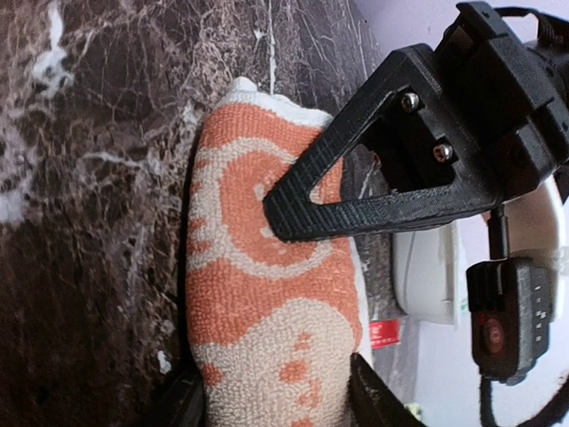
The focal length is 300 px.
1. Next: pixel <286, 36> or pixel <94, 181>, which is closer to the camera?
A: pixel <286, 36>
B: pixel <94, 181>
B
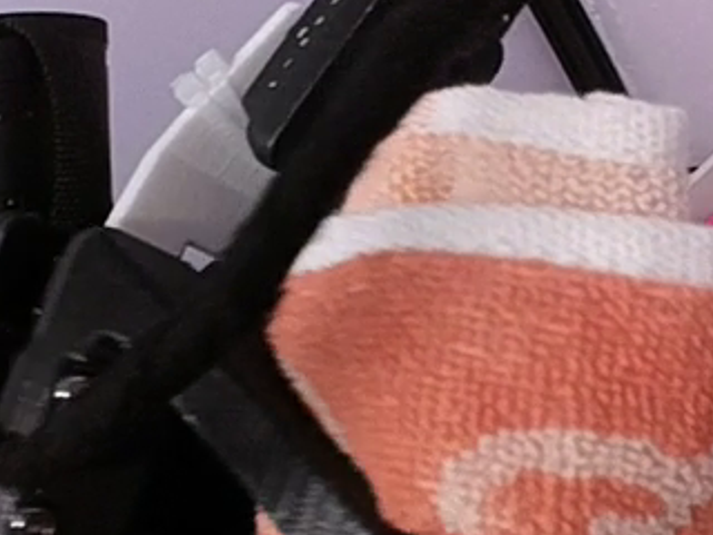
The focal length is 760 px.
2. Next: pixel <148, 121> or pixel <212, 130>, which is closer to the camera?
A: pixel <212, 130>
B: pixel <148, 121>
A
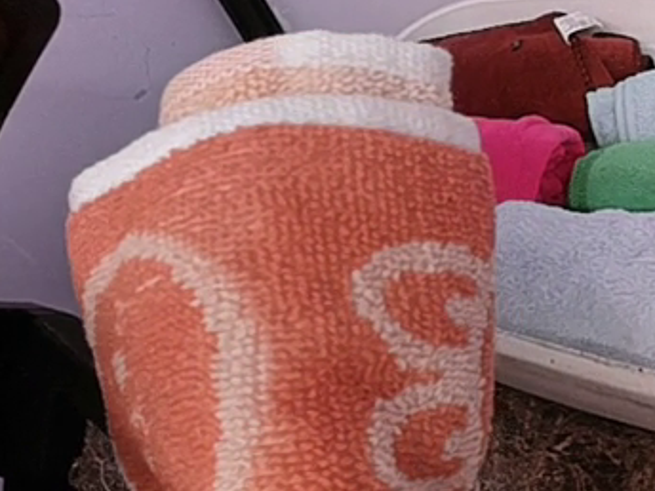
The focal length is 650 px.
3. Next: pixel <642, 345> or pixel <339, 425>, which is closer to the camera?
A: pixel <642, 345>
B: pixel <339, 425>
B
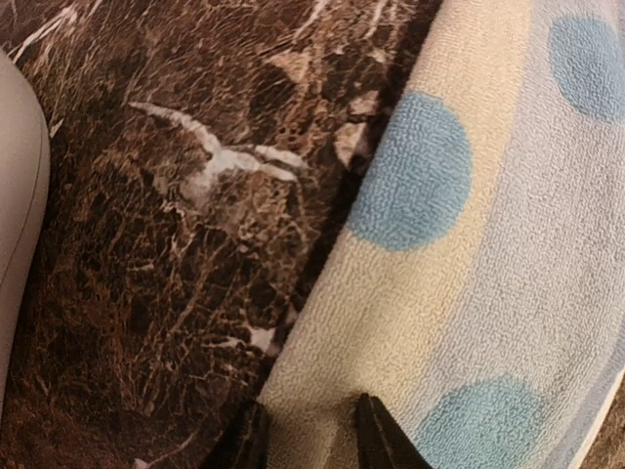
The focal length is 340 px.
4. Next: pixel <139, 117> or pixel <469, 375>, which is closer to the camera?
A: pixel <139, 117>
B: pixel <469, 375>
B
